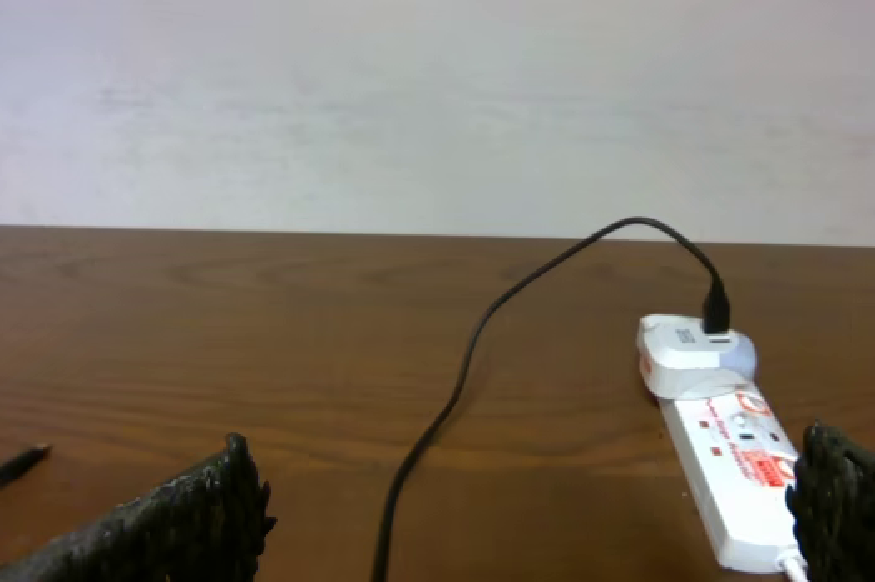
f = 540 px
Is the fingertip distance to the white adapter located at [739, 454] shorter than 48 cm? Return a boolean. True
